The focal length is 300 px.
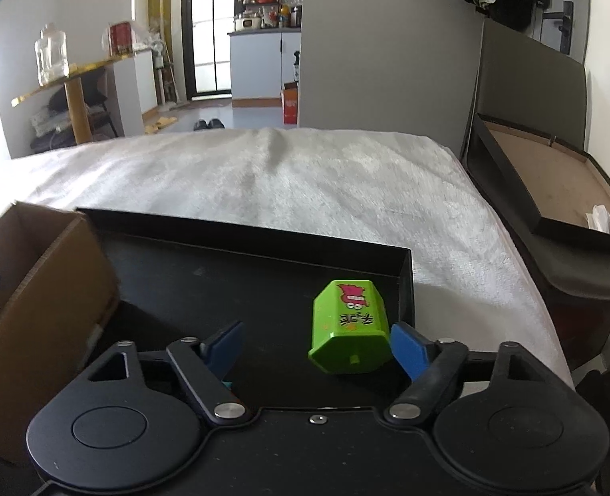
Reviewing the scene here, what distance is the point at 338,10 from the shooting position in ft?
3.469

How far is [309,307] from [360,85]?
4.548 feet

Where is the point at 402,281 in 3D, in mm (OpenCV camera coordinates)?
(82, 28, 240)

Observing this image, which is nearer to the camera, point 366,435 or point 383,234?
point 366,435

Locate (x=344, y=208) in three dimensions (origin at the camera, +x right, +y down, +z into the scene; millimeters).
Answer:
(48, -48, 359)

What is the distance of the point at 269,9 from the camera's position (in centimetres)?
212.9

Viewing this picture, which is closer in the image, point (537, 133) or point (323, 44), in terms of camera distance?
point (537, 133)

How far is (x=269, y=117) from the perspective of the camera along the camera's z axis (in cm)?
223.1

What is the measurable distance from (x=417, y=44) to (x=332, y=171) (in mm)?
1205

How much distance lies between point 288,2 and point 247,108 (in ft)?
3.943

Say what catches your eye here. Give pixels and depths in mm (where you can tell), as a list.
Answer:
- tray (246, 278): 259 mm
- green hexagonal box (348, 326): 163 mm
- cardboard box (42, 294)
- white fuzzy blanket (310, 182): 412 mm

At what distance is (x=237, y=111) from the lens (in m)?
2.418

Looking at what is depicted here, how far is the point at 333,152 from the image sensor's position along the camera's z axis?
497mm

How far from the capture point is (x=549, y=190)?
1.332 feet

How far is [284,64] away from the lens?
2257 millimetres

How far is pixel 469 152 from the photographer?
0.581 metres

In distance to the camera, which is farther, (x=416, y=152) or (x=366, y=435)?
(x=416, y=152)

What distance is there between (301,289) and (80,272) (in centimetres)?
18.1
